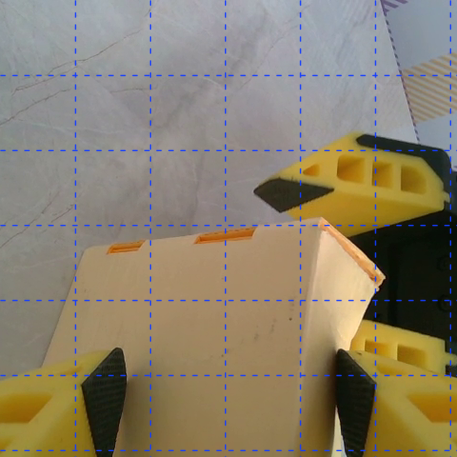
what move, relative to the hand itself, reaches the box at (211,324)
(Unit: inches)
0.2in to the left, 0.6in up and 0.0in forward.
